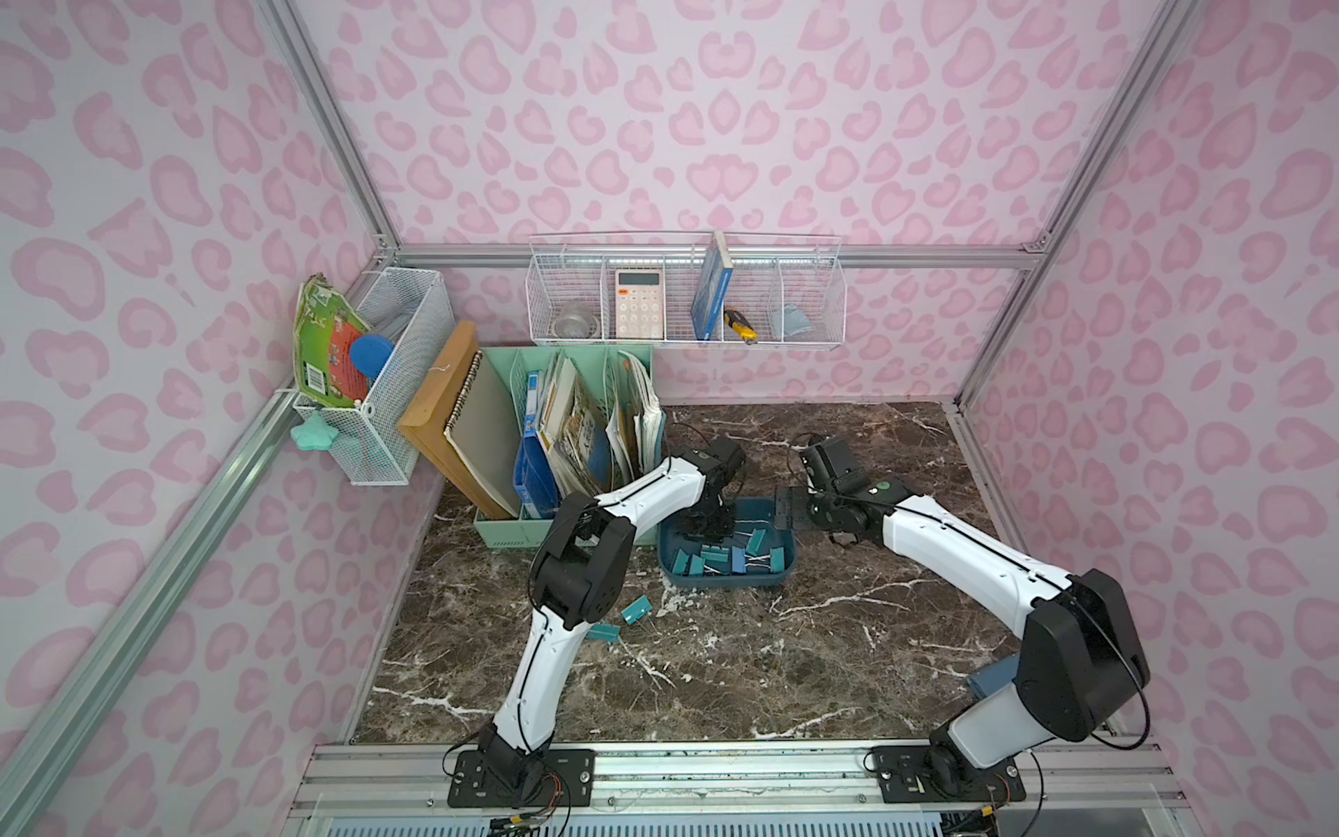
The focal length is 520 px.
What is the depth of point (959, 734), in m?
0.635
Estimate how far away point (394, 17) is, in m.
0.721
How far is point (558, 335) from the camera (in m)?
0.980
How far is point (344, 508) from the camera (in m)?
0.849
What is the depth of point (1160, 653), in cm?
77.1
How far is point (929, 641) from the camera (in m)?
0.877
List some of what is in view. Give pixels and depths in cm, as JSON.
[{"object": "yellow black small tool", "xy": [745, 330], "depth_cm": 94.3}, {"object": "white mesh side basket", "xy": [377, 434], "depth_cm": 73.2}, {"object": "blue file folder", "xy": [535, 483], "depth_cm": 96.5}, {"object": "blue grey notebook", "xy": [1004, 672], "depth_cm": 82.8}, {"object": "white orange calculator", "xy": [639, 293], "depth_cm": 95.5}, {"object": "brown cardboard folder", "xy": [425, 424], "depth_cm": 75.0}]
